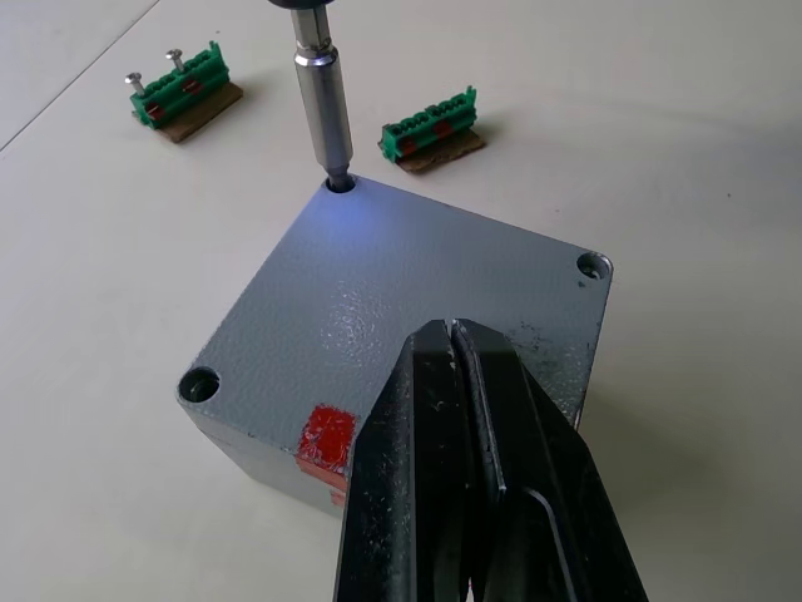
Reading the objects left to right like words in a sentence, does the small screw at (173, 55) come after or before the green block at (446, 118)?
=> before
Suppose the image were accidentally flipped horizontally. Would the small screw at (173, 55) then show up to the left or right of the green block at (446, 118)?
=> right
